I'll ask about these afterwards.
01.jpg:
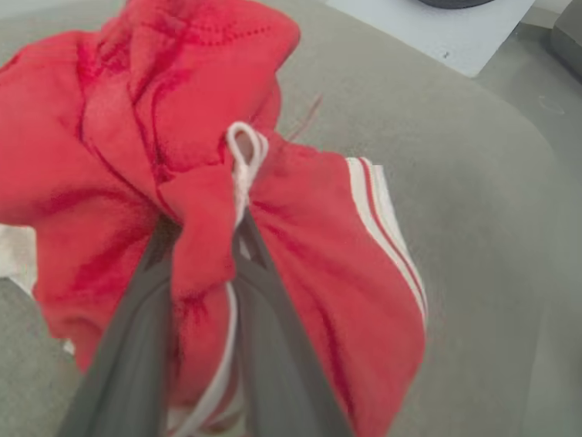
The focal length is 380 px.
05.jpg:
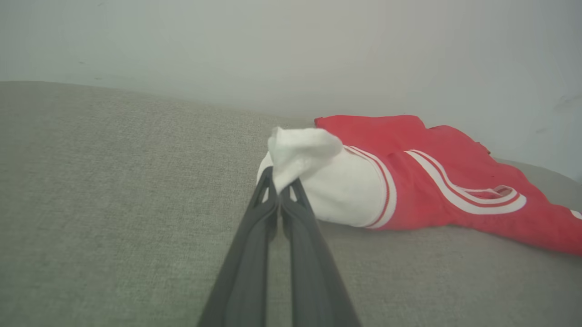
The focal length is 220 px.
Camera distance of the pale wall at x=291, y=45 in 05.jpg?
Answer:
393 millimetres
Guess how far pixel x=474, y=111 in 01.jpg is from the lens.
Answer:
435 millimetres
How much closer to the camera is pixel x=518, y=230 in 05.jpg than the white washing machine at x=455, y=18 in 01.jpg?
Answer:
1098 millimetres
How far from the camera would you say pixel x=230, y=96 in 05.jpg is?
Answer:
455 millimetres
